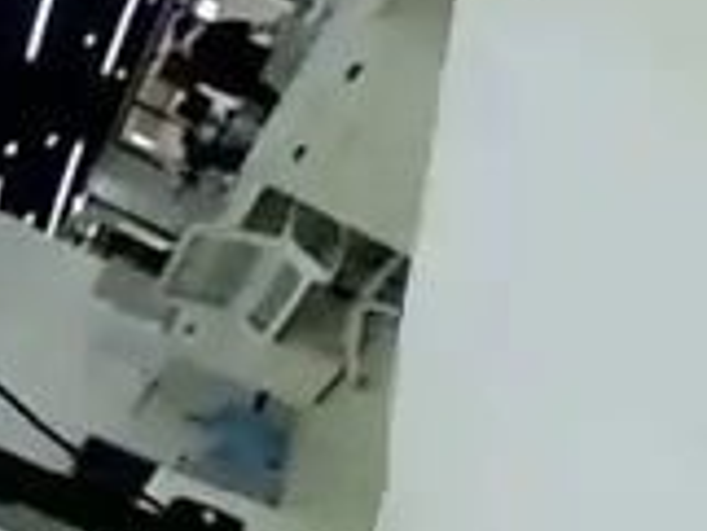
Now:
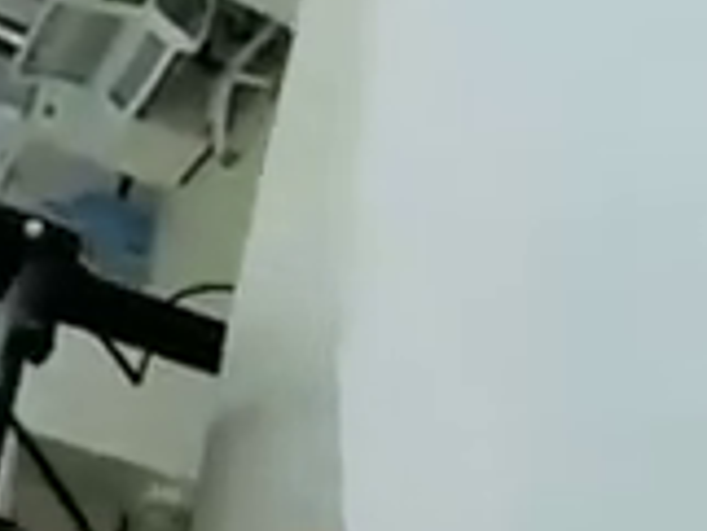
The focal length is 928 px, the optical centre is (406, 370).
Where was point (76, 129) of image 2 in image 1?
[216, 348]
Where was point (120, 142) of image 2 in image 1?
[259, 362]
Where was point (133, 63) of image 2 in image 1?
[271, 290]
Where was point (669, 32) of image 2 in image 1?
[633, 461]
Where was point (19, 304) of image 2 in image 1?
out of view
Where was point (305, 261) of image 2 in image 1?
out of view
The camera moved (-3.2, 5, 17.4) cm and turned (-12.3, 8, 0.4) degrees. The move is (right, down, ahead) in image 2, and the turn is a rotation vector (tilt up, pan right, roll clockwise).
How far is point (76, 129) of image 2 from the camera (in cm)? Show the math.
In image 1: (216, 348)
Lens distortion: too large to triangulate
Depth by eye ~ 315.0 cm
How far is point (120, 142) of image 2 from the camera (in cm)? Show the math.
In image 1: (259, 362)
Lens distortion: too large to triangulate
Depth by eye ~ 318.3 cm
